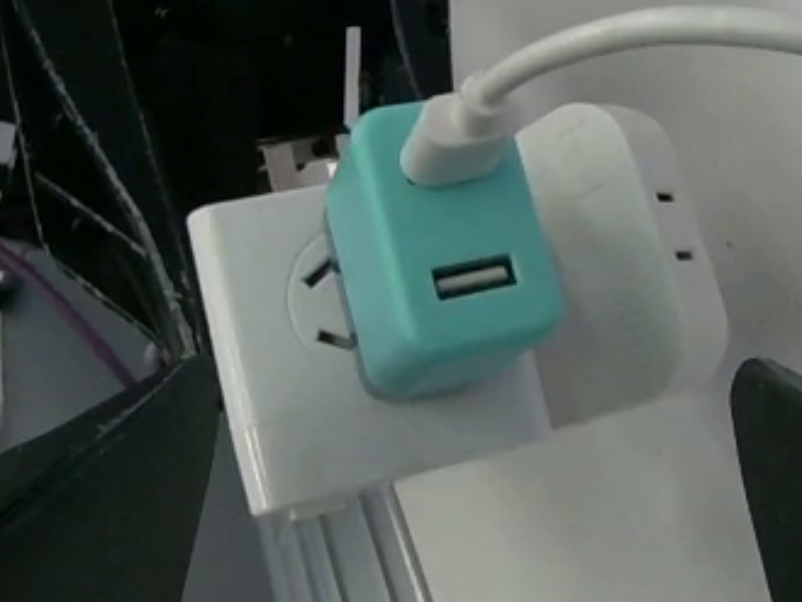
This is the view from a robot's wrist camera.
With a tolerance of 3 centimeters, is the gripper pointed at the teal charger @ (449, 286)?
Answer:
yes
